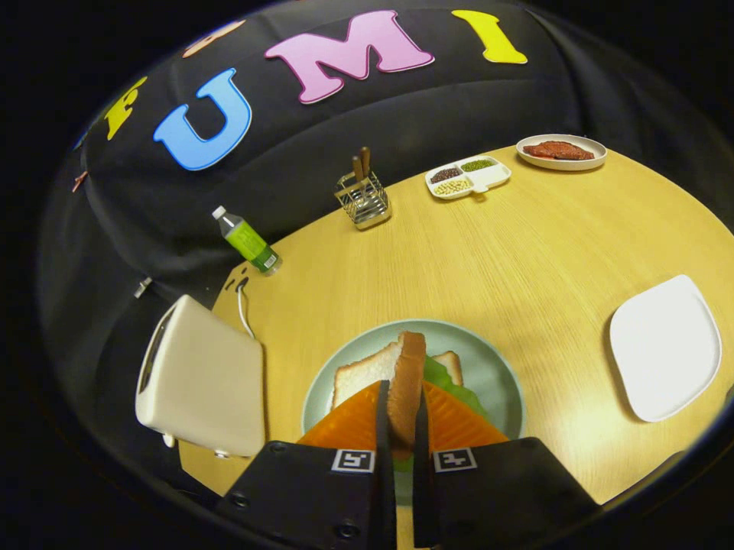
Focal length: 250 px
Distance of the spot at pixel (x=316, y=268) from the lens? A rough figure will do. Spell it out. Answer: forty-five centimetres
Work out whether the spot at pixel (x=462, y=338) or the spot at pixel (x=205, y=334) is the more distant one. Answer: the spot at pixel (x=205, y=334)
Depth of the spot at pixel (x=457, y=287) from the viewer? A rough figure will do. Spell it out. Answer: twenty-seven centimetres
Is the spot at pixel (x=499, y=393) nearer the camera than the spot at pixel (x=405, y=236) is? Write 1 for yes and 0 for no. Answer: 1
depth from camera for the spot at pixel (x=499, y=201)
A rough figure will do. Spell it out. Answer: thirty-four centimetres
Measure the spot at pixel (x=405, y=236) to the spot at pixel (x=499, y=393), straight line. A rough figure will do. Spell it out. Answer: thirty centimetres
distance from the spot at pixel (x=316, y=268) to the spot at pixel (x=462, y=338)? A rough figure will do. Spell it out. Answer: thirty-one centimetres
